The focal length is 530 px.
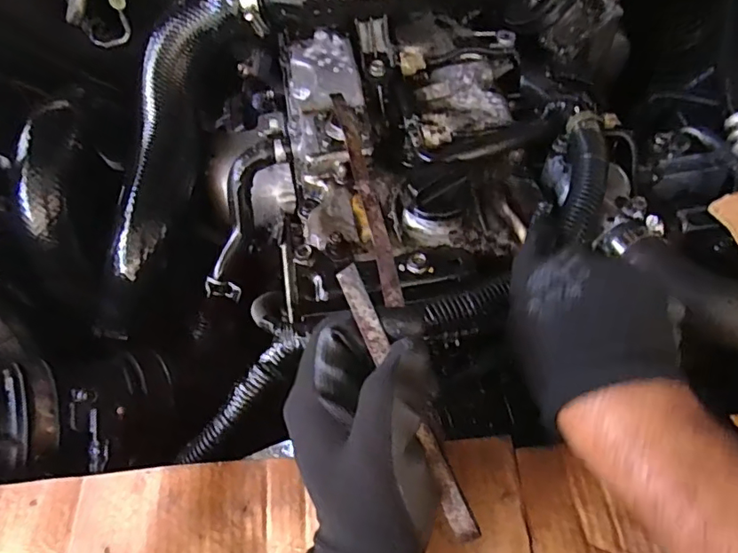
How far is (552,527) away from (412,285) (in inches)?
7.39

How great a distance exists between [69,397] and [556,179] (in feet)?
1.423

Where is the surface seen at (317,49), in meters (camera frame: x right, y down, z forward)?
(-0.050, -0.220, 0.524)

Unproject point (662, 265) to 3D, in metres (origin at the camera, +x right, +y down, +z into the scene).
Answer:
(0.216, -0.008, 0.390)

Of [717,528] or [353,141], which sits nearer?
[717,528]

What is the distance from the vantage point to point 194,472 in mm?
323

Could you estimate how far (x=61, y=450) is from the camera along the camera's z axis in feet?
1.227

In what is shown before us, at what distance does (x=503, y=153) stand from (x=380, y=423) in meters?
0.338

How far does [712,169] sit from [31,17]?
918 millimetres

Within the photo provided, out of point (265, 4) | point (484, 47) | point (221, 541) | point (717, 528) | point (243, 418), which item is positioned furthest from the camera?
point (484, 47)

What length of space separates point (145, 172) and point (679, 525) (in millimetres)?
499

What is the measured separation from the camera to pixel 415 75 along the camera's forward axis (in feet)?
1.819

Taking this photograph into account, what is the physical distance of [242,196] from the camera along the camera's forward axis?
0.496 meters

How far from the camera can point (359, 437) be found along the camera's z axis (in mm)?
228

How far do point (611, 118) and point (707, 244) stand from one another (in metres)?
0.135

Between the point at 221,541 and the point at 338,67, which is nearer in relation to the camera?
the point at 221,541

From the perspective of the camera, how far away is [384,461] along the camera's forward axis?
8.71 inches

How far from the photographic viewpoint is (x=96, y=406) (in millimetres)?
385

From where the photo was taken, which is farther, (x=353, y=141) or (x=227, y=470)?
(x=353, y=141)

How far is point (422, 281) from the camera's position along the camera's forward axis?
40.7cm

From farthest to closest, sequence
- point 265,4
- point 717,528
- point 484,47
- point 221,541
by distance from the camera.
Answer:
point 484,47, point 265,4, point 221,541, point 717,528

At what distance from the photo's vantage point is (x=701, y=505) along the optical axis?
22.7 centimetres

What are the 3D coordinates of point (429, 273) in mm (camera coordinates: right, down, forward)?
(46, -2, 409)
